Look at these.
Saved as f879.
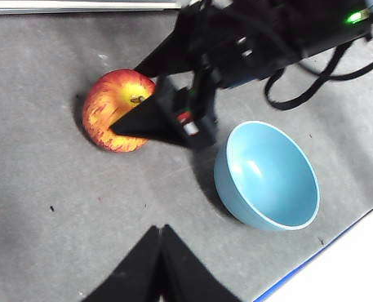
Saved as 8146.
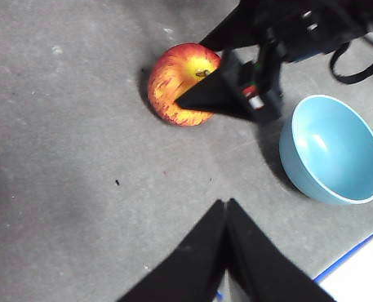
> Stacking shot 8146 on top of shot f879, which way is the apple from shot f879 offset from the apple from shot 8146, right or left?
left
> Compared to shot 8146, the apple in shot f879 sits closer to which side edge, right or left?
left
